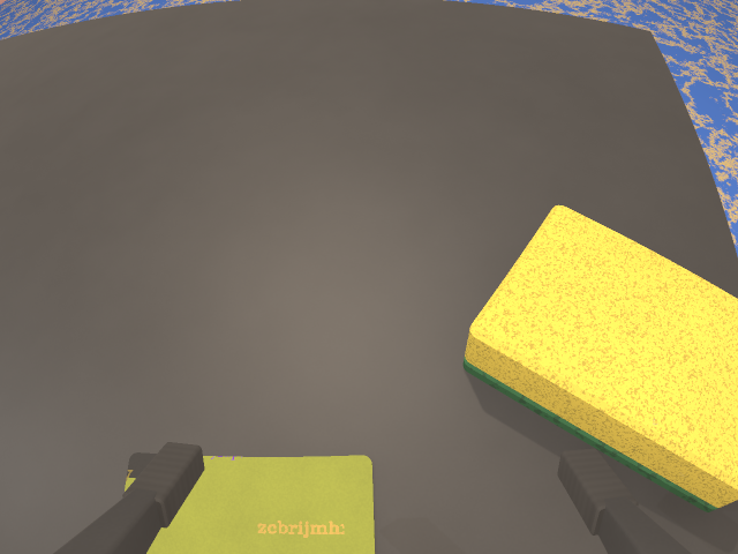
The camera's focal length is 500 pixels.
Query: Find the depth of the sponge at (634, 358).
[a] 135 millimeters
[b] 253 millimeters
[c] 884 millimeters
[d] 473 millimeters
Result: [a] 135 millimeters
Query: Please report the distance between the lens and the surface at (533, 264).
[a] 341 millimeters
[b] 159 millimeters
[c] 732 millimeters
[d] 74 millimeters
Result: [b] 159 millimeters
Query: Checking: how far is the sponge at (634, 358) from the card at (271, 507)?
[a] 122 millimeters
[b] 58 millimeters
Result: [a] 122 millimeters
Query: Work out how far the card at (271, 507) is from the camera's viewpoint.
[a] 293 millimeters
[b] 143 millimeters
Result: [b] 143 millimeters
